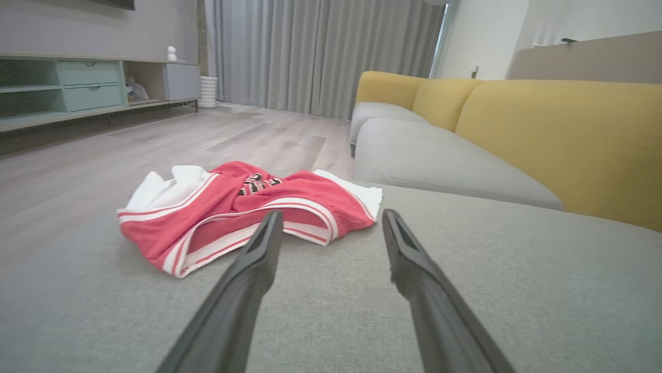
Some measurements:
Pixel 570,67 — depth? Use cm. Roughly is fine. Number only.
115

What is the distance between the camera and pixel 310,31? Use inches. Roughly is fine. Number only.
130

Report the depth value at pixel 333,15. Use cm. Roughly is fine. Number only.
319

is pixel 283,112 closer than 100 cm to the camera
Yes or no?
No

